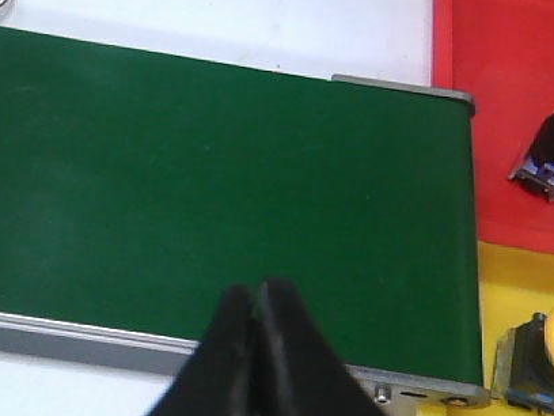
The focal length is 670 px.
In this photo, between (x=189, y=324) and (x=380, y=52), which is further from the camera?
(x=380, y=52)

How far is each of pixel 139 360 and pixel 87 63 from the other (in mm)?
151

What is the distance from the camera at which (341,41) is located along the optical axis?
456mm

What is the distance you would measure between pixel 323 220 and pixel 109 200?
101mm

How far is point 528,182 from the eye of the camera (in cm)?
41.6

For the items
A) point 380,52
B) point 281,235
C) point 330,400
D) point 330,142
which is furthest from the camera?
point 380,52

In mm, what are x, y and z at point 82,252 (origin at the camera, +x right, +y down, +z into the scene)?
(-87, 20, 298)

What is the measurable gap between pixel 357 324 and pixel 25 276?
0.146 metres

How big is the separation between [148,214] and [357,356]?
113mm

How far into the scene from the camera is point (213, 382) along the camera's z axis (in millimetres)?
83

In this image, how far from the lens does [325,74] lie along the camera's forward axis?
17.41 inches

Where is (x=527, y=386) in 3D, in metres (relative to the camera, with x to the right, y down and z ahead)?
(0.120, 0.085, 0.338)

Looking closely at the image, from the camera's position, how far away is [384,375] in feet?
0.958

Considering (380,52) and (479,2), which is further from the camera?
(479,2)

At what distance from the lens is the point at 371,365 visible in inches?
11.55

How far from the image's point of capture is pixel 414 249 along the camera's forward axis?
319mm

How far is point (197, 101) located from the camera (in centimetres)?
33.8

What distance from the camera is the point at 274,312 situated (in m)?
0.101

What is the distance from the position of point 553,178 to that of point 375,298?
0.161 metres

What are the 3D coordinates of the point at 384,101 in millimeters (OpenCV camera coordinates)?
(57, -56, 353)

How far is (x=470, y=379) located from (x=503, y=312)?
100 mm

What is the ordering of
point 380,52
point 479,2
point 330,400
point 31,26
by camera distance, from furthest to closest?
point 479,2 → point 380,52 → point 31,26 → point 330,400
